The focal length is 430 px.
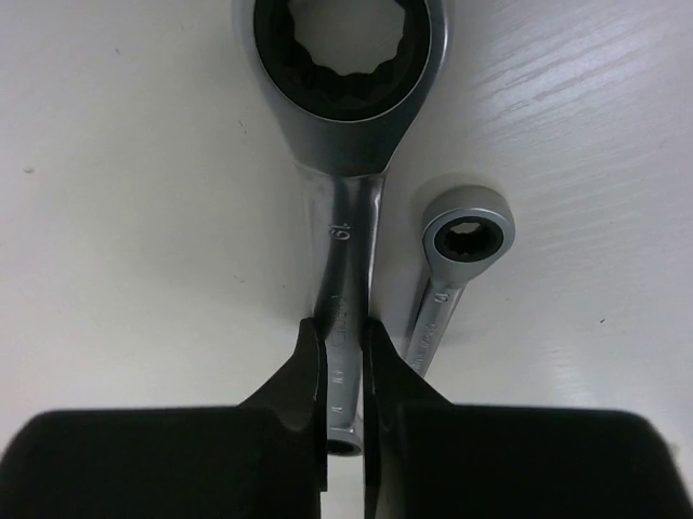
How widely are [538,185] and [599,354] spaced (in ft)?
0.267

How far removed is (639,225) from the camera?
0.337 ft

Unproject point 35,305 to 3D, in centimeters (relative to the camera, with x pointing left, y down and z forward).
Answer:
(12.3, 1.6, 16.3)

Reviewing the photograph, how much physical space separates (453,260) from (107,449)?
3.49 inches

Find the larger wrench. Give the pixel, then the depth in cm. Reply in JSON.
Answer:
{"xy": [349, 205], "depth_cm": 9.9}

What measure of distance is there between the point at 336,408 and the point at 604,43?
0.152 metres

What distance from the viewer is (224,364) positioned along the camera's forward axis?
18.3cm

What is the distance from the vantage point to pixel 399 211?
10.7 centimetres

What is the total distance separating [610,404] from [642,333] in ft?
0.410

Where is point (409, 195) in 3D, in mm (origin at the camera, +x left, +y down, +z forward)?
(-13, -17, 103)

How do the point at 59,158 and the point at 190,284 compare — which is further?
the point at 190,284

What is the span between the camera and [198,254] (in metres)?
0.130

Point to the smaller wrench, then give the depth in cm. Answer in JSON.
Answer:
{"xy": [453, 270], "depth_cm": 11.0}

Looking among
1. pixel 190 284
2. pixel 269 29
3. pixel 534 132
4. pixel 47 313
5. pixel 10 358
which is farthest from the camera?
pixel 10 358

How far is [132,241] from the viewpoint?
12.8cm

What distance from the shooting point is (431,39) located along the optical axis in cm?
6.9

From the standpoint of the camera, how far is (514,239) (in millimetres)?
111

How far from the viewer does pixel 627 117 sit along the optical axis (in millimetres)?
83

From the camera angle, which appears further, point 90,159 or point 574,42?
point 90,159
